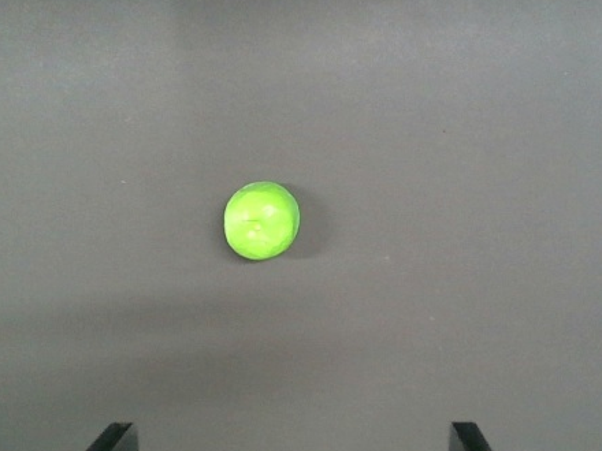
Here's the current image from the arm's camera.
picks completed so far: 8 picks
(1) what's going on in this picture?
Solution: a shiny bright green round object that looks like an apple sits alone on a plain grey surface, with two dark gripper tips showing at the bottom edge.
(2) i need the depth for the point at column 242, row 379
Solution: 60.2 centimetres
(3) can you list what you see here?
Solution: a round green apple-like object, a grey surface and the tips of two dark gripper fingers.
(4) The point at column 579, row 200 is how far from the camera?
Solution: 56.0 centimetres
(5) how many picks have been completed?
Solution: 8 picks
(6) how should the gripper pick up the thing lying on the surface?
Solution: close the fingers gently around its sides, since it's round and could roll away.
